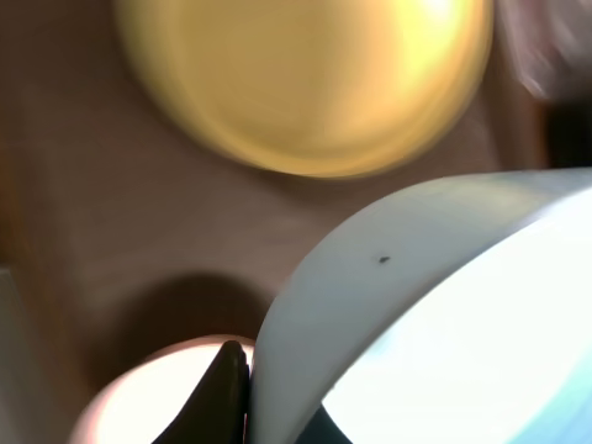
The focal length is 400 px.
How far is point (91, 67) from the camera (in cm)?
22.2
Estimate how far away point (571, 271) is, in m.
0.11
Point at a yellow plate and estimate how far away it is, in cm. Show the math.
Location: (317, 85)
Edges: (149, 88), (475, 88)
Size in the image = 475 − 149 = 326 px
True size ≈ 19.2 cm
Depth = focal length × true size / size in the image = 400 × 19.2 / 326 = 23.6 cm
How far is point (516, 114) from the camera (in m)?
0.24
